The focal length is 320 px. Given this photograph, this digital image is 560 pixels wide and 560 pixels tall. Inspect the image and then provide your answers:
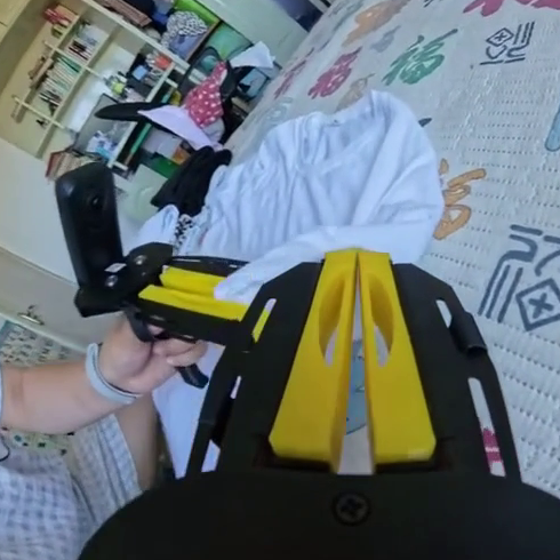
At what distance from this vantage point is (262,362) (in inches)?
3.16

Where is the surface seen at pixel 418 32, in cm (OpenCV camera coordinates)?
(17.0, -33.4, 32.5)

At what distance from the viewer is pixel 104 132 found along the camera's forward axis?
221.5cm

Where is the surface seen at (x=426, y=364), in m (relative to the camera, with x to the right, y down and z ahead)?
(0.035, 0.021, 0.071)

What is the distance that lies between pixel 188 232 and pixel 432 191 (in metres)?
0.616

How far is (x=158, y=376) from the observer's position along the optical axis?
0.914 feet

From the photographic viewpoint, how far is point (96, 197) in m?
0.206

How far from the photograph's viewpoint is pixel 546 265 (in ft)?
0.432

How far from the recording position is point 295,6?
207.6cm

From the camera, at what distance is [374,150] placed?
11.49 inches

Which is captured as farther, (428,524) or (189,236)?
(189,236)

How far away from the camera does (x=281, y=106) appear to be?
1.986 ft

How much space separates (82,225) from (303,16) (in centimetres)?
290.0

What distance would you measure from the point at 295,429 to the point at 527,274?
0.508ft

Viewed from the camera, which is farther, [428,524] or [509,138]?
[509,138]

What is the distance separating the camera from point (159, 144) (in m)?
2.302

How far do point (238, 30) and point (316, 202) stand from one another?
2.346 meters

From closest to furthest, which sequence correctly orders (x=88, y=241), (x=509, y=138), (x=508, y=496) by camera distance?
(x=508, y=496) → (x=509, y=138) → (x=88, y=241)

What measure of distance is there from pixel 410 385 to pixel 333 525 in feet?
0.118

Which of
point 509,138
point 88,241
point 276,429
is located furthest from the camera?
point 88,241

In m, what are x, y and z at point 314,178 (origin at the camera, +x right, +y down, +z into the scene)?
(0.038, -0.118, 0.363)

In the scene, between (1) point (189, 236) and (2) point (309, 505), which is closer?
(2) point (309, 505)

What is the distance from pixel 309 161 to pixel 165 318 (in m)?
0.300
